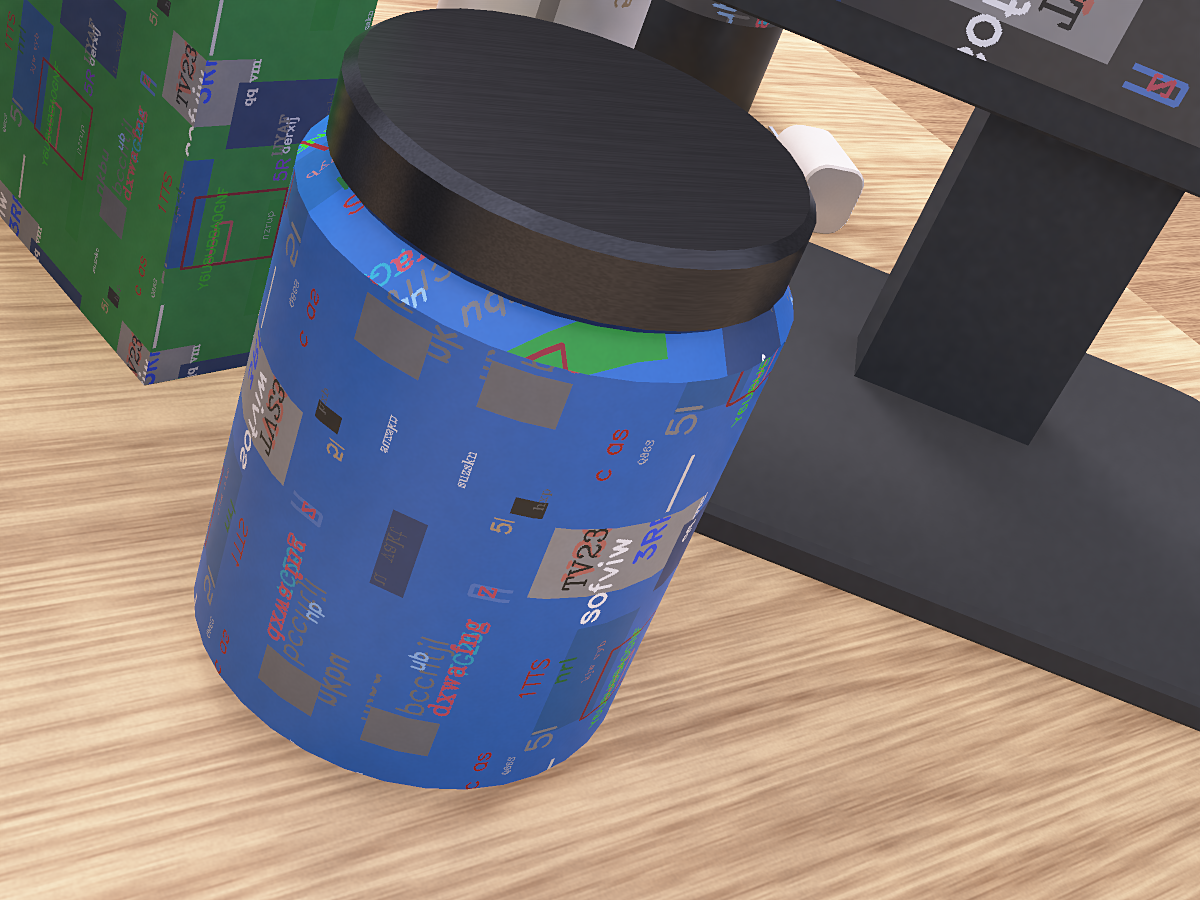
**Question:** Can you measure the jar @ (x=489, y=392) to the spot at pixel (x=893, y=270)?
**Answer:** ~249mm

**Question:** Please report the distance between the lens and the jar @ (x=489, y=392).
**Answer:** ~223mm

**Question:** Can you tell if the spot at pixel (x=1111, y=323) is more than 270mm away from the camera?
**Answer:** Yes

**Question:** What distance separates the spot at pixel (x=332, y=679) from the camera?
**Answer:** ~261mm

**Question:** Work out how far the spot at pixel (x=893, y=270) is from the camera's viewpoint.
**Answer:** ~446mm

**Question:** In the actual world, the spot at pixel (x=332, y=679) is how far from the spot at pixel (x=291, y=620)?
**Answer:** ~12mm

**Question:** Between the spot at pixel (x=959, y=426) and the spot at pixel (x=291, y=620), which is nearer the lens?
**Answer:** The spot at pixel (x=291, y=620)

